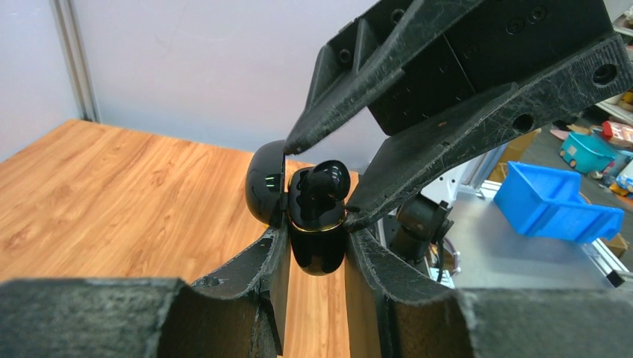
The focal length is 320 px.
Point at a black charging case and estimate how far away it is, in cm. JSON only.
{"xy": [319, 257], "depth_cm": 9.4}
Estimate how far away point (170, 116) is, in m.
0.812
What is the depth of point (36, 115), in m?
0.666
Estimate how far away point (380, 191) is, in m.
0.121
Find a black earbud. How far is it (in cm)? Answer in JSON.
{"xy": [326, 181], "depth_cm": 12.8}
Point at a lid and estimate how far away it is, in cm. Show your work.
Location: (265, 183)
Opposite edges: (245, 182), (283, 183)
Size in the image = sqrt((283 - 245)^2 + (183 - 182)^2) = 38 px
True size: about 1.4 cm
Depth = focal length * true size / size in the image = 320 * 1.4 / 38 = 11.8 cm
